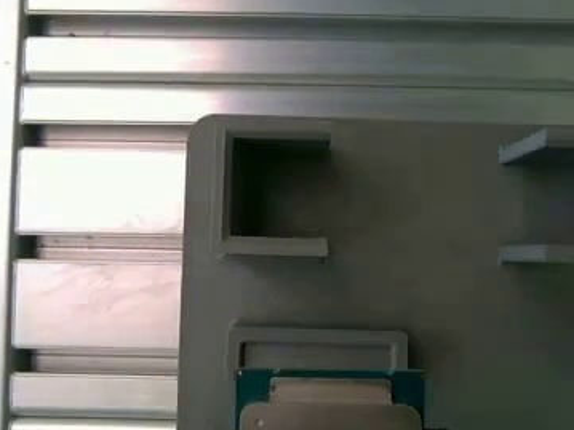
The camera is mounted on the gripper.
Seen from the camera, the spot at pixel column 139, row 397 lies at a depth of 22.2 centimetres.
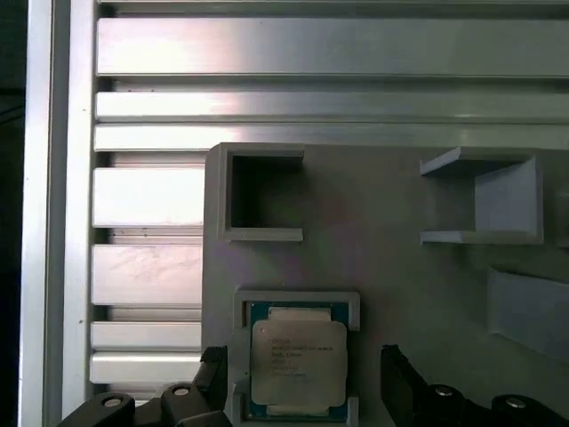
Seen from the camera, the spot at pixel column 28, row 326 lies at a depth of 18.0 centimetres.
